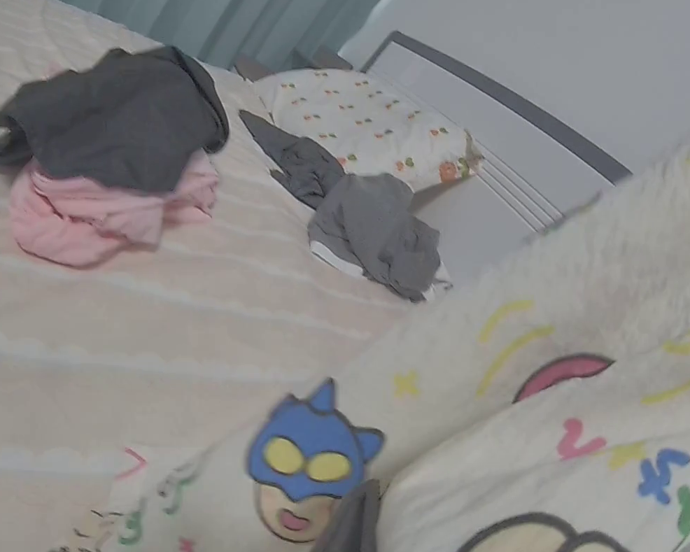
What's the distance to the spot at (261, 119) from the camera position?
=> 82.3 centimeters
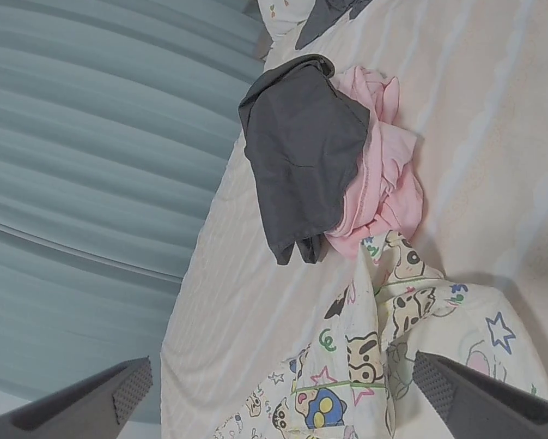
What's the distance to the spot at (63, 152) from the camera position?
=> 122.2 centimeters
